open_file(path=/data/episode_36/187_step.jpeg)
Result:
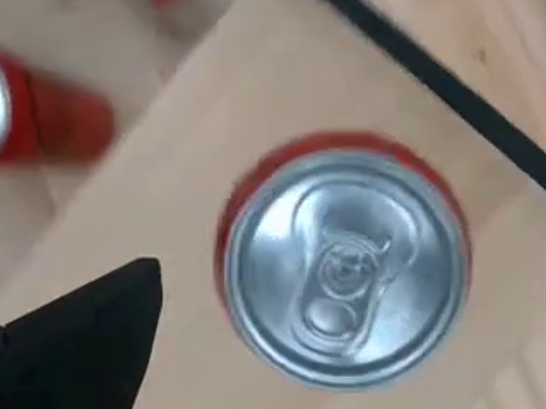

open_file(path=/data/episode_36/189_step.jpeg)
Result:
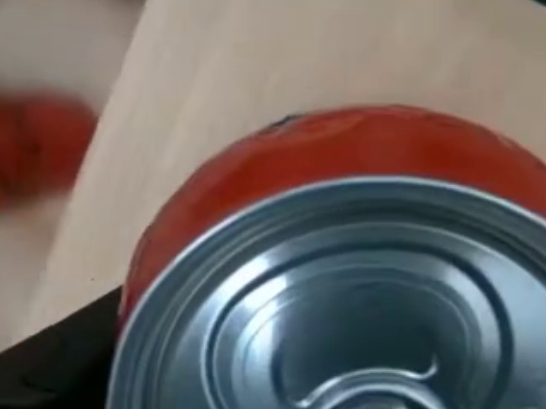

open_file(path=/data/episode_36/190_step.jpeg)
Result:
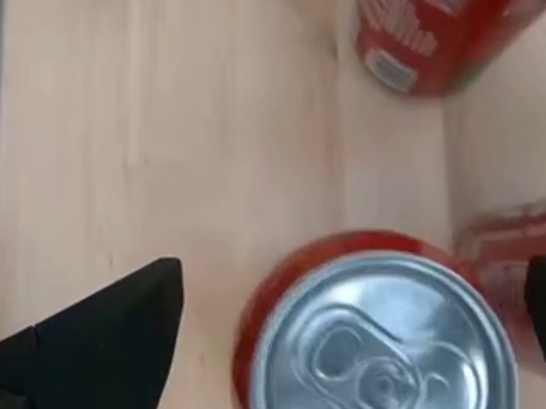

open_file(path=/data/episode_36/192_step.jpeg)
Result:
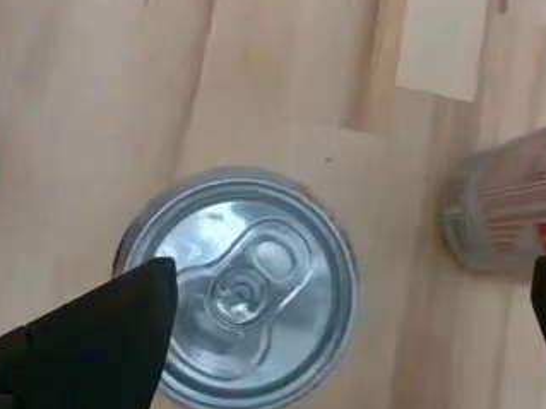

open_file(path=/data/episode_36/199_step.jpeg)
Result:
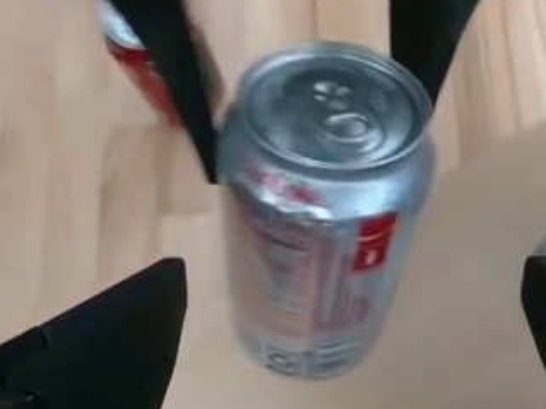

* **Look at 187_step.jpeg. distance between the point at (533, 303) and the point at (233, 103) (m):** 0.158
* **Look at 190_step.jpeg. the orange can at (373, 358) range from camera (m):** 0.111
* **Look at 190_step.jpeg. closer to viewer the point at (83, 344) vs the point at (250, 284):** point at (83, 344)
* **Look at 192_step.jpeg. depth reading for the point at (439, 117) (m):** 0.268
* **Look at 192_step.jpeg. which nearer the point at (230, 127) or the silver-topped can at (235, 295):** silver-topped can at (235, 295)
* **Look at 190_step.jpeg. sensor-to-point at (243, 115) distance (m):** 0.242
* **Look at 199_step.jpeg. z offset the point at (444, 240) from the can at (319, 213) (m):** 0.144
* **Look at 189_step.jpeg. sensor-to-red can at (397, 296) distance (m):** 0.065
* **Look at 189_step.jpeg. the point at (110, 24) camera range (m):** 0.322
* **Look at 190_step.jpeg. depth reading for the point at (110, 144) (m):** 0.242
